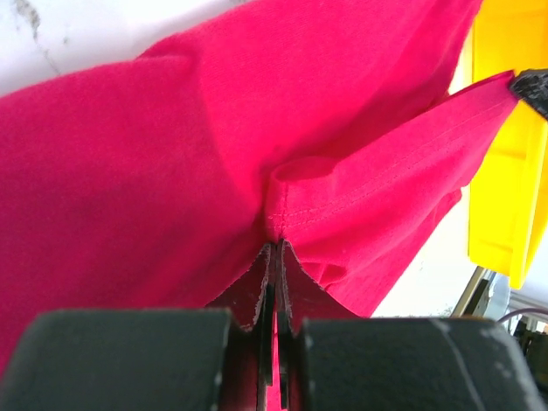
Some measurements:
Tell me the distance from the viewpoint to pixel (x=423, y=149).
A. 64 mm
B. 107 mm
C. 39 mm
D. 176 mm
D
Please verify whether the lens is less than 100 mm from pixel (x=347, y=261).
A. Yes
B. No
B
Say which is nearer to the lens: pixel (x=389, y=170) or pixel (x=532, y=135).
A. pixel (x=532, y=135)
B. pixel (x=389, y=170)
B
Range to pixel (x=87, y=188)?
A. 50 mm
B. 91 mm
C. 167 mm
B
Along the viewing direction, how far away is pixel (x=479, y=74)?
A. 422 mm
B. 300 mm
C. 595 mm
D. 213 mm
B
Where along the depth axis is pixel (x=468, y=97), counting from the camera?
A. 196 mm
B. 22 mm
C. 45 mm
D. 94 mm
A
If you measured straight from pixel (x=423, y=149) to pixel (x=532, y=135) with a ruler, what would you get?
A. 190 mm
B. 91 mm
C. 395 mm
A
